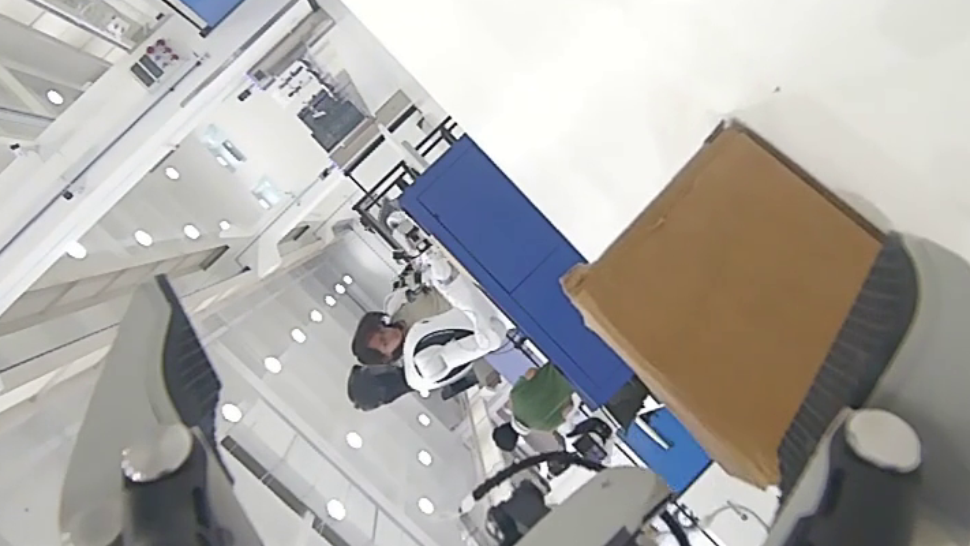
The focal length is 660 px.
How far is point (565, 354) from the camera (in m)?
1.351
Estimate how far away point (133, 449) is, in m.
0.083
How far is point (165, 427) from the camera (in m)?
0.090
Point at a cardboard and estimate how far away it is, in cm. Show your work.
Position in the image: (727, 288)
Endpoints: (654, 395), (849, 208)
Span in the image = sqrt((849 - 654)**2 + (395 - 208)**2) = 270 px
Real span ~ 8.3 cm
Depth = focal length * real span / span in the image = 660 * 8.3 / 270 = 20.3 cm
